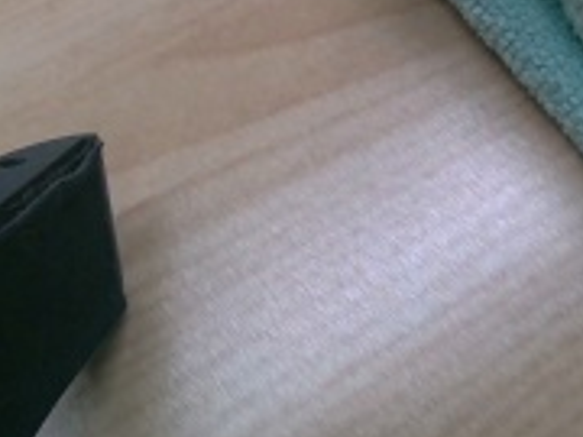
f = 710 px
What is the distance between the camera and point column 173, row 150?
The distance from the camera to point column 173, row 150 is 0.108 metres.

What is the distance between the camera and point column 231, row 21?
The distance from the camera to point column 231, row 21 is 0.115 metres.

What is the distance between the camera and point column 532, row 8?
The distance from the camera to point column 532, row 8 is 0.092 metres.

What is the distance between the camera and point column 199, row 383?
The distance from the camera to point column 199, row 383 is 0.096 metres.

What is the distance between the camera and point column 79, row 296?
The distance from the camera to point column 79, row 296 is 0.083 metres.

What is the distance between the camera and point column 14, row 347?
The distance from the camera to point column 14, row 347 is 0.074 metres.

